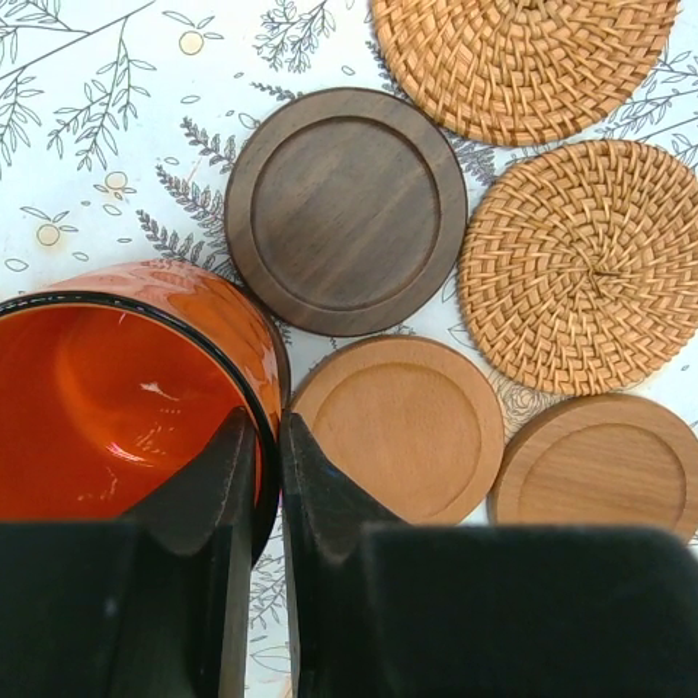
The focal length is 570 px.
The dark brown coaster at (345, 214), as compared with the glossy red ceramic cup at (63, 403), is found further to the right in the image.
Looking at the image, the glossy red ceramic cup at (63, 403) is positioned relative to the dark brown coaster at (345, 214) in this vertical direction: down.
In image terms, the vertical direction the orange-brown wood coaster at (506, 71) must move to reach the glossy red ceramic cup at (63, 403) is down.
To bring the orange-brown wood coaster at (506, 71) to the horizontal middle of the image, push it to the left.
